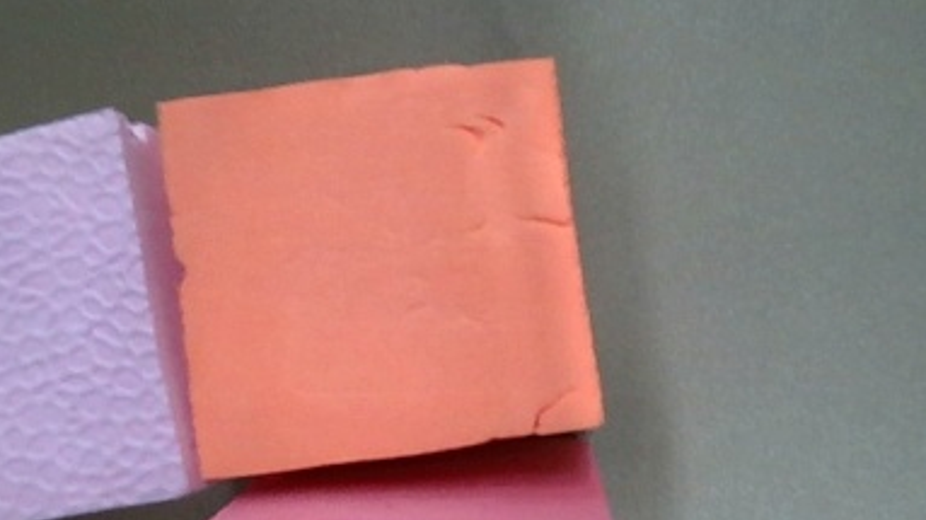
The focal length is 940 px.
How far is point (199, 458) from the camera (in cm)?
14.3
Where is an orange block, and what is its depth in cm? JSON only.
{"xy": [373, 228], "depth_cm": 14.2}
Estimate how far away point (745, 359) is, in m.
0.20
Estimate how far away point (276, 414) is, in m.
0.14
